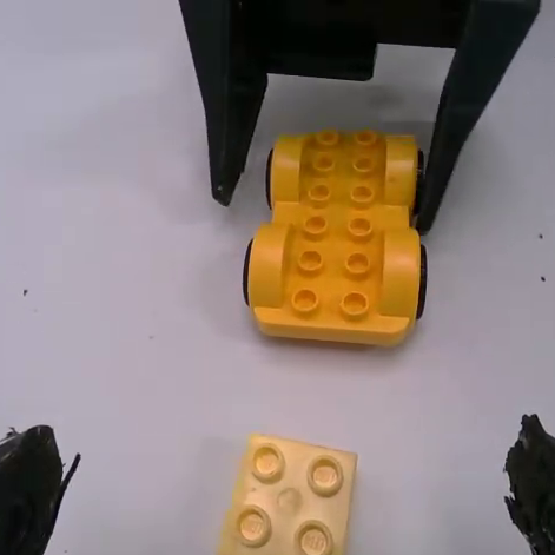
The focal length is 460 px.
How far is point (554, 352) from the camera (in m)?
0.157
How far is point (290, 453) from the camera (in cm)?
13.0
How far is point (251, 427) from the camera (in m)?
0.154
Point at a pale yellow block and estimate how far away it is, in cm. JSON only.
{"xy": [288, 501], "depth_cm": 12.2}
